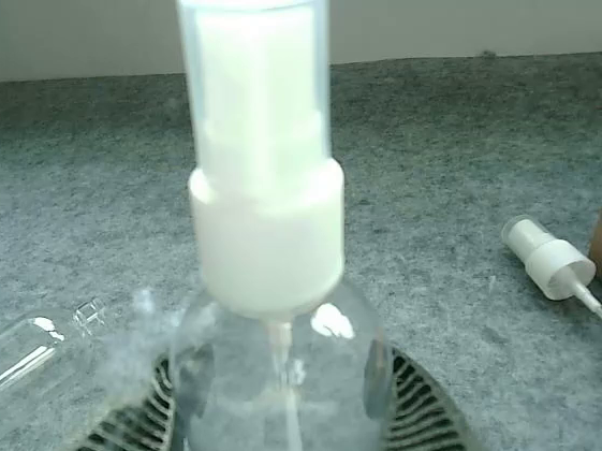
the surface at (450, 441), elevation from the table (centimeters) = 10.3
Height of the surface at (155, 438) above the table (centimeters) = 10.9
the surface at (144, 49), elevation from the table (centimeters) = 2.5
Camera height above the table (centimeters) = 19.2
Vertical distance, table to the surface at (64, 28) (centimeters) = 5.3
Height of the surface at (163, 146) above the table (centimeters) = 0.0
